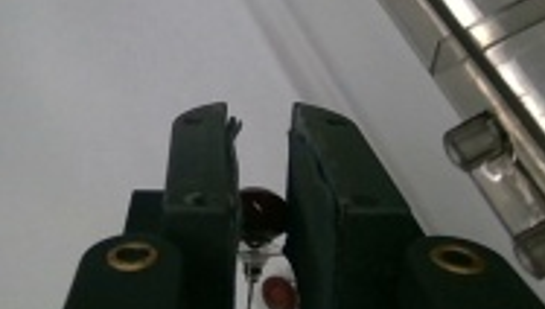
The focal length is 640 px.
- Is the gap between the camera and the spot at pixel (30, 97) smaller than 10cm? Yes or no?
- No
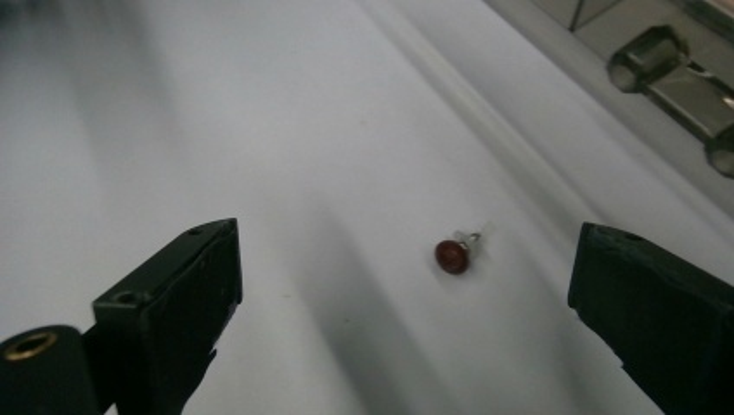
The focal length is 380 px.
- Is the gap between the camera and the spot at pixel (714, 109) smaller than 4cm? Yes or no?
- No
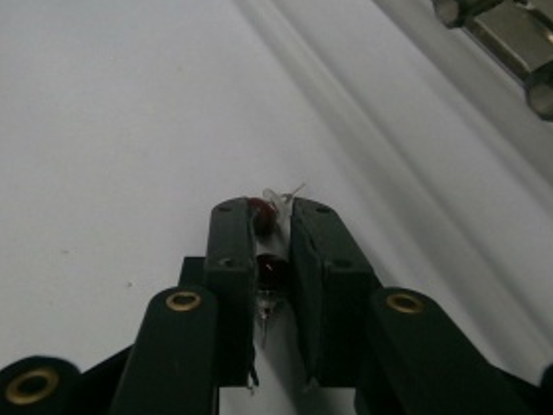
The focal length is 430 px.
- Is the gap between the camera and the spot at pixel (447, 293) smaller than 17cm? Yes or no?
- Yes
